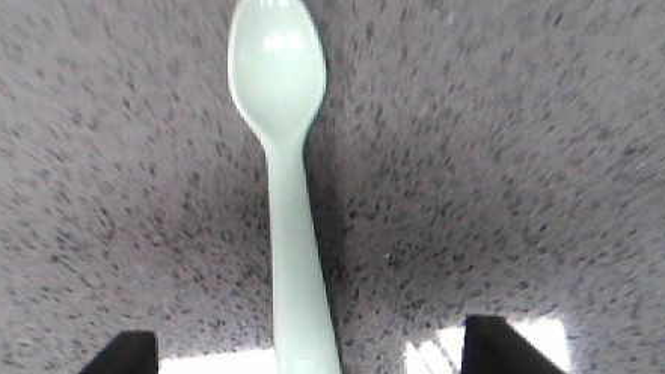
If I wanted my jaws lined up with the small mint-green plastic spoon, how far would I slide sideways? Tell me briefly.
Roughly 7mm left for the small mint-green plastic spoon.
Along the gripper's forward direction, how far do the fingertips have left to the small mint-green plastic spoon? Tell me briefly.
The small mint-green plastic spoon: 149mm.
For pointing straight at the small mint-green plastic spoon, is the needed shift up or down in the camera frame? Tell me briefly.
Move up in the image.
